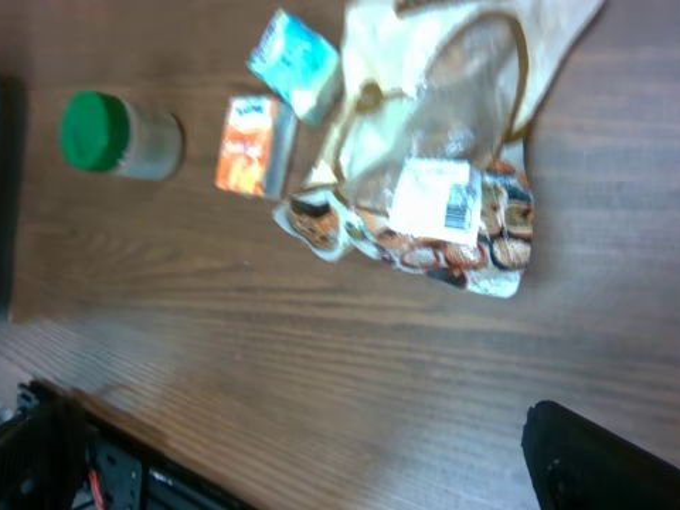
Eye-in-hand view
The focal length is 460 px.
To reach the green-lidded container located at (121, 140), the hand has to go left.
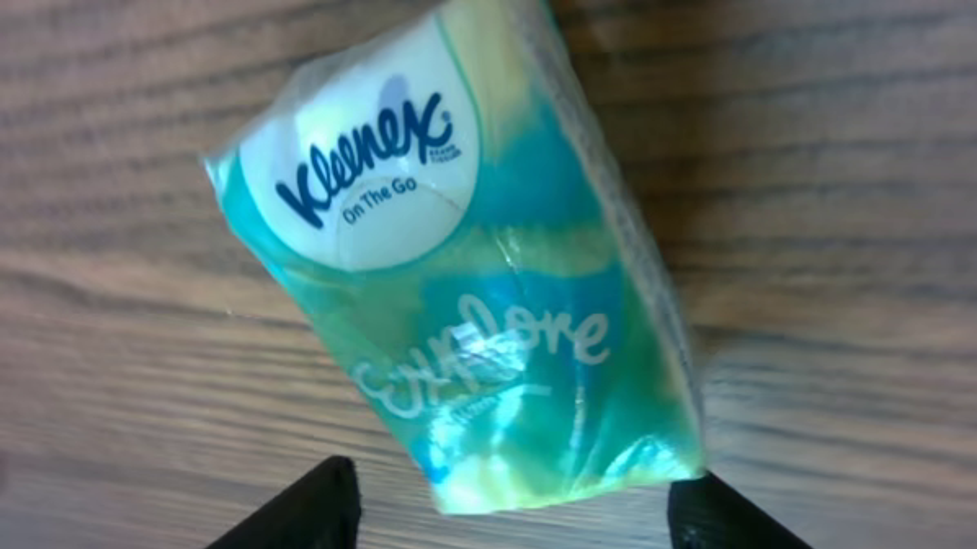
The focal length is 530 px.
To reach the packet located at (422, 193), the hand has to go left.
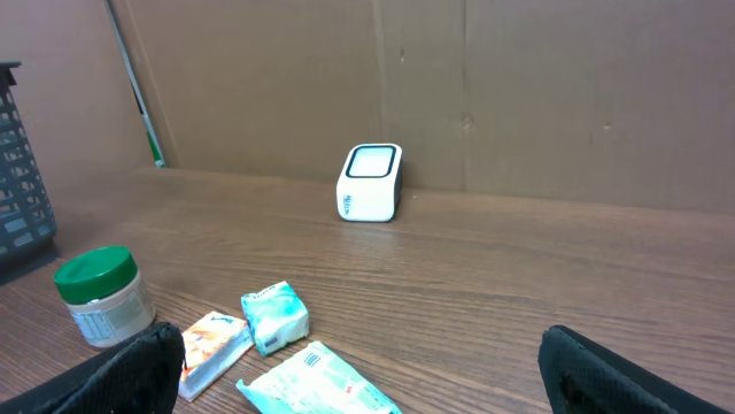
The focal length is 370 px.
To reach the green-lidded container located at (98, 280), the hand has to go left.
